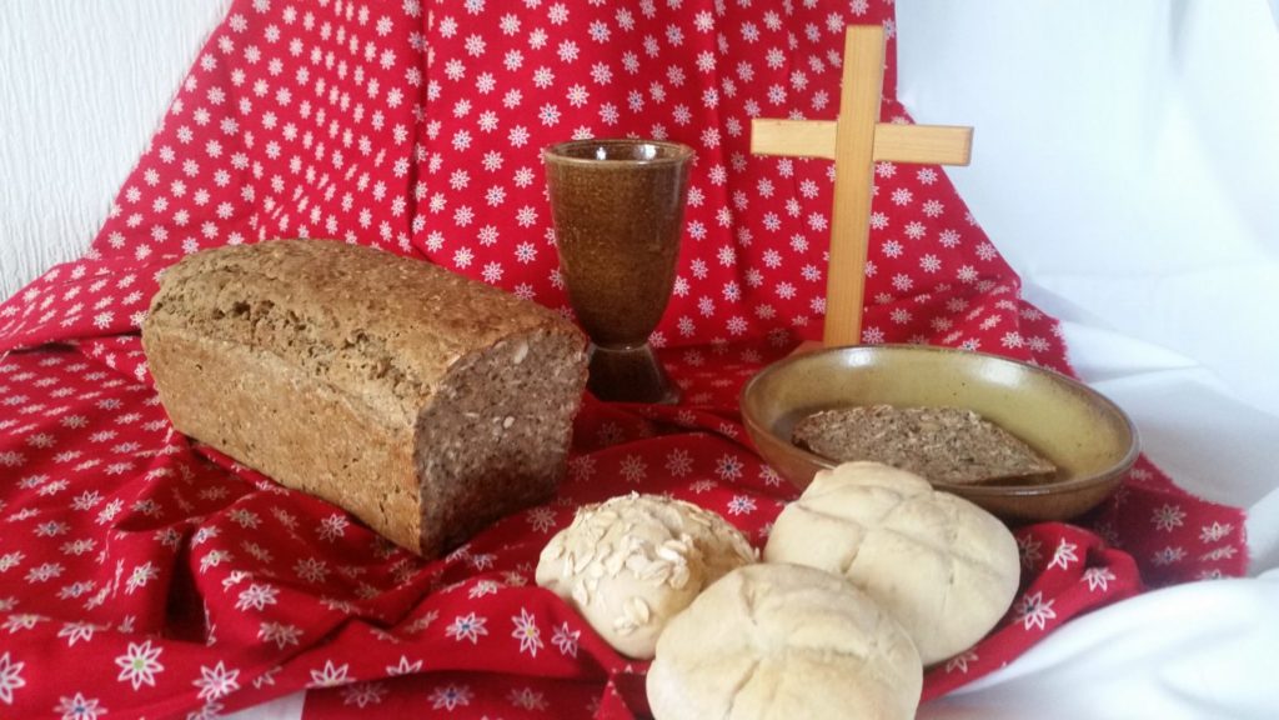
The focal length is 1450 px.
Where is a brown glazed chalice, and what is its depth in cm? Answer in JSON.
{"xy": [620, 253], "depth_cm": 80.7}
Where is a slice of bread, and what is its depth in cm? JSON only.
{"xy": [924, 444], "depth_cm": 72.3}
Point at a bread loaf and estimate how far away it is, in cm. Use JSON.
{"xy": [369, 383], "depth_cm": 68.5}
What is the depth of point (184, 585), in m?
0.673
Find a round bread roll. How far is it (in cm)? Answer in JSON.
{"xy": [904, 553], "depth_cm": 58.5}
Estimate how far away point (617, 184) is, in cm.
78.0
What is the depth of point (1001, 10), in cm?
97.9
